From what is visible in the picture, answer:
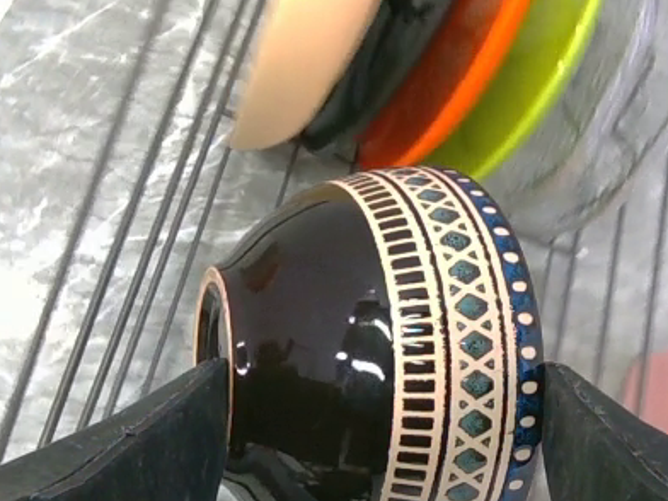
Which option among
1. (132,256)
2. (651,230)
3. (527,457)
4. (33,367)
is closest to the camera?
(527,457)

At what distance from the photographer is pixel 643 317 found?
40.1 cm

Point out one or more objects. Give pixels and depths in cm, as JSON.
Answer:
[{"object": "tan plate", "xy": [334, 9], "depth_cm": 21.2}, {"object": "dark brown bowl", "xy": [362, 385], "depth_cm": 13.2}]

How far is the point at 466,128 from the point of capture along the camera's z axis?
0.284 meters

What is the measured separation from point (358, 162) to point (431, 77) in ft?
0.234

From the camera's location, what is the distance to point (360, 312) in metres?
0.138

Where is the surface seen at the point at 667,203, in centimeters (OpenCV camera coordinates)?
(22.1, -3.2, 42.6)

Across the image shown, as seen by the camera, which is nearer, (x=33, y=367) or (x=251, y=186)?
(x=33, y=367)

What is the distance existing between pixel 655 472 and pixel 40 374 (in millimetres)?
281

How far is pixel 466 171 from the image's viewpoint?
28.4 cm

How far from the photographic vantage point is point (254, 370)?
5.65 inches

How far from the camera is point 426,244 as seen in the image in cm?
14.2

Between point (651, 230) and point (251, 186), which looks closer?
point (251, 186)

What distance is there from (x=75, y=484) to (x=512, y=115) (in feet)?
0.736

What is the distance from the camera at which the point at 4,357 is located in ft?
0.990

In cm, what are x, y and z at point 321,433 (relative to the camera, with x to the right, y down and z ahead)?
(-0.2, 3.7, 13.4)

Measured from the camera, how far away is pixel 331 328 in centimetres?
13.8

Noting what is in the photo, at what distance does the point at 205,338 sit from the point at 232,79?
0.224 m
